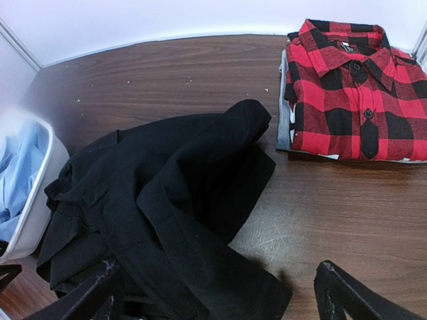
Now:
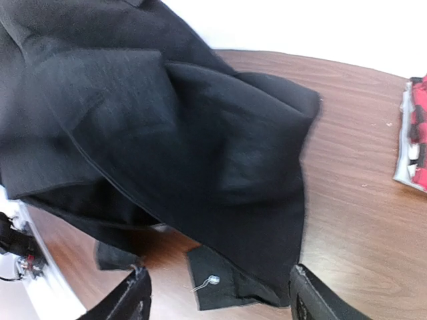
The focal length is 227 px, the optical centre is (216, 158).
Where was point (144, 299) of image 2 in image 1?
on the gripper
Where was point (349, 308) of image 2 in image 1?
on the gripper
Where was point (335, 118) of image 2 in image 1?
[204, 98]
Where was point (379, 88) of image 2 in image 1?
[255, 53]
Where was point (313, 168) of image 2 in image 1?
hidden
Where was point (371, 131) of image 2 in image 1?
hidden
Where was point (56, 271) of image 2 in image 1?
[5, 316]
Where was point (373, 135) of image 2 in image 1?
hidden
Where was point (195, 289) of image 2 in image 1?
hidden
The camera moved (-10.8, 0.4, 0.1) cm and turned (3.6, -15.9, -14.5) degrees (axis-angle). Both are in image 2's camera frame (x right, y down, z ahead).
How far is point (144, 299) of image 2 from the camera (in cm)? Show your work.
In image 1: it moves with the camera, so can't triangulate
Estimated depth ≈ 8.5 cm
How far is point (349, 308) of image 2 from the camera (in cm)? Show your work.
In image 1: it moves with the camera, so can't triangulate
Estimated depth ≈ 5.2 cm
